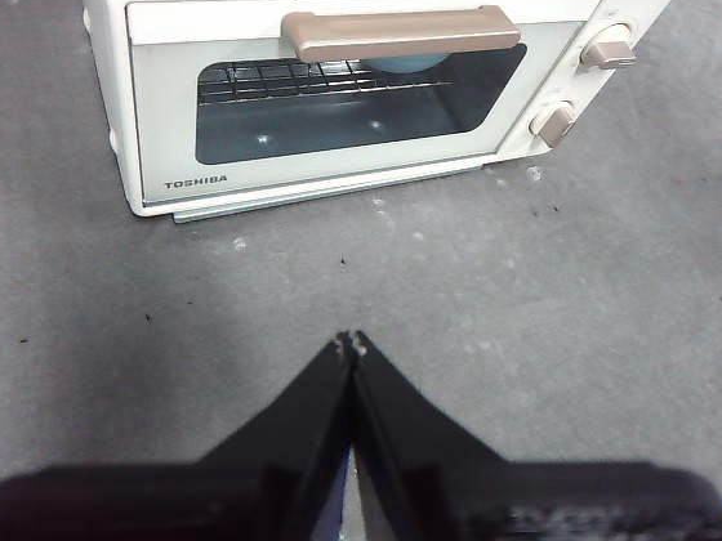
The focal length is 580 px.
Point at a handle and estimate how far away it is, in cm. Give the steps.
Position in the image: (400, 35)
Endpoints: (400, 13), (401, 56)
Apparent size = √((401 - 400)² + (56 - 13)²) = 43 px
Physical size ≈ 2.4 cm
Depth = focal length × physical size / apparent size = 580 × 2.4 / 43 = 32.4 cm
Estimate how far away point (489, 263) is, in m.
0.491
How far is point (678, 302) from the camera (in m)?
0.514
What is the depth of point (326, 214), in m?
0.481
